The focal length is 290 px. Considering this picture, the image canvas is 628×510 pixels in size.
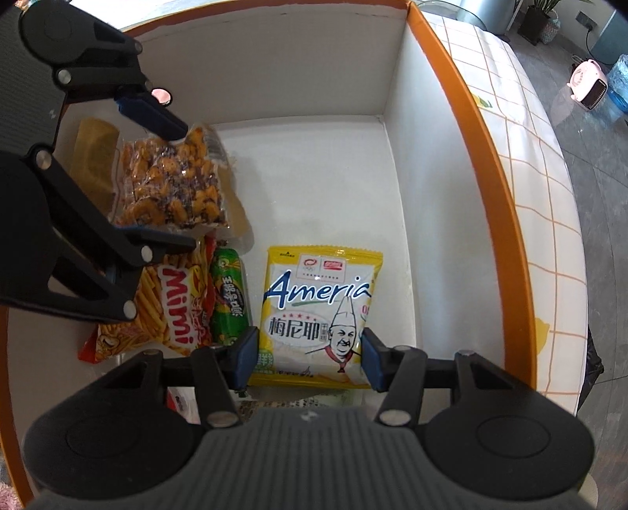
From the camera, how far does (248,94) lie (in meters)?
0.193

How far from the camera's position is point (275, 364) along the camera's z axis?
0.134m

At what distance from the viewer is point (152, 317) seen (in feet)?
0.467

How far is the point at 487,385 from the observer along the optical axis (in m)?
0.069

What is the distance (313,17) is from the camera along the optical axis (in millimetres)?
130

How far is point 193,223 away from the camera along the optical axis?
157 millimetres

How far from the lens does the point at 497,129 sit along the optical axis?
0.220 m

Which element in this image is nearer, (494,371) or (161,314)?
(494,371)

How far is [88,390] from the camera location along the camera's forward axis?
0.178 ft

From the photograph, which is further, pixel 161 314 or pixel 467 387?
pixel 161 314

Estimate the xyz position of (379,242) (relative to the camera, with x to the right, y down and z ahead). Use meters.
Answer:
(0.047, -0.014, 0.195)

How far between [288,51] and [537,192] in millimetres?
237

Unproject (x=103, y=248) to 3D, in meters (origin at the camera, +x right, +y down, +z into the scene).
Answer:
(-0.086, -0.007, 0.101)

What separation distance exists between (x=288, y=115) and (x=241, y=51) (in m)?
0.075

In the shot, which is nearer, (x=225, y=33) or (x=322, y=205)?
(x=225, y=33)

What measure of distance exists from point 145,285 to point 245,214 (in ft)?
0.272

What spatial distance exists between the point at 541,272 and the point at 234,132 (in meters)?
0.278

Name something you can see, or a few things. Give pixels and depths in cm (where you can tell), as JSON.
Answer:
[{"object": "little pink heater", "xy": [589, 84]}, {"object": "tablecloth", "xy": [522, 156], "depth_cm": 21.2}, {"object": "yellow Ameria packet", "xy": [320, 314], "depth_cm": 13.9}, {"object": "green sausage", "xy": [230, 297], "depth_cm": 17.5}, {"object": "Mimi pack", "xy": [172, 309], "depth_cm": 15.0}]
